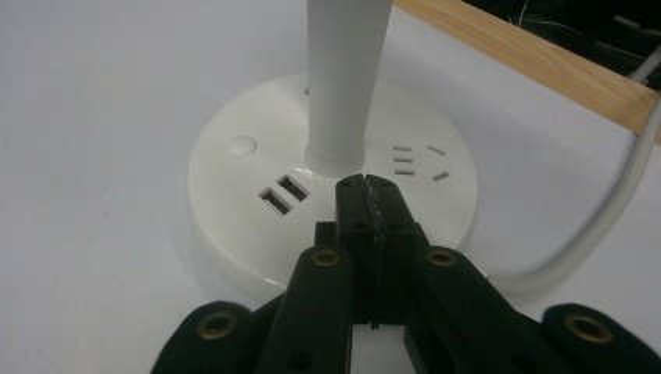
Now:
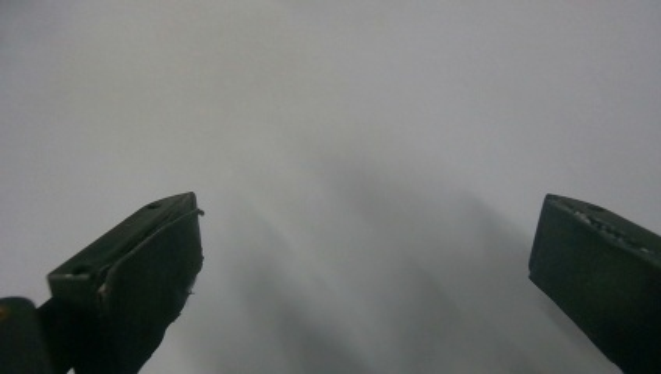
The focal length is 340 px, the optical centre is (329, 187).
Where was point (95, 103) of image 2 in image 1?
out of view
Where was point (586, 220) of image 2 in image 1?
on the gripper
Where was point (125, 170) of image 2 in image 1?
out of view
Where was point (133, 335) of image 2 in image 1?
on the gripper
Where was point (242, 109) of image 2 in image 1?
out of view
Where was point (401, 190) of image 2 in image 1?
out of view
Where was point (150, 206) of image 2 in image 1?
on the gripper
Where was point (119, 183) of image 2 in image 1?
out of view
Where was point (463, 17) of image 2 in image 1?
out of view
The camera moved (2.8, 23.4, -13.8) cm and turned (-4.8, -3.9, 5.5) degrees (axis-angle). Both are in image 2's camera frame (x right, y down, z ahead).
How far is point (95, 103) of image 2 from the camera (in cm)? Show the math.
Match in image 1: out of view, so can't triangulate
Depth: about 18.8 cm
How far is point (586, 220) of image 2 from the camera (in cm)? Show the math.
Match in image 1: it moves with the camera, so can't triangulate
Depth: about 7.4 cm
